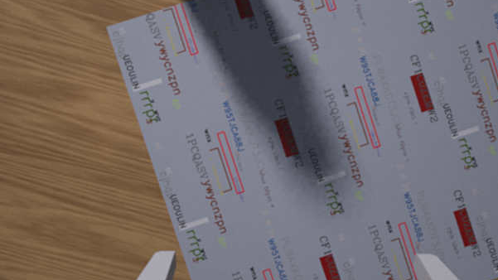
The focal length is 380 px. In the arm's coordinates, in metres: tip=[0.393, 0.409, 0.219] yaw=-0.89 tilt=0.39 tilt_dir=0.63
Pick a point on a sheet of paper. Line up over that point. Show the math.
Sheet of paper: pixel (343, 127)
Spot straight below the gripper: (269, 184)
Gap right in the image ≈ 0.043 m
Gap up in the image ≈ 0.034 m
Image right, in the arm's axes = (cos(yaw), sin(yaw)) = (cos(-0.89), sin(-0.89)) = (0.629, -0.777)
Image up, in the arm's axes = (-sin(yaw), cos(yaw)) = (0.777, 0.629)
Move = gap right · image right + gap up · image up = 0.043 · (0.629, -0.777) + 0.034 · (0.777, 0.629) = (0.053, -0.012) m
New position = tip + move = (0.393, 0.409) + (0.053, -0.012) = (0.446, 0.397) m
Distance to move = √(0.053² + (-0.012)²) = 0.054 m
Lined up before the move (within 0.02 m)? 0.054 ≥ 0.02, so no
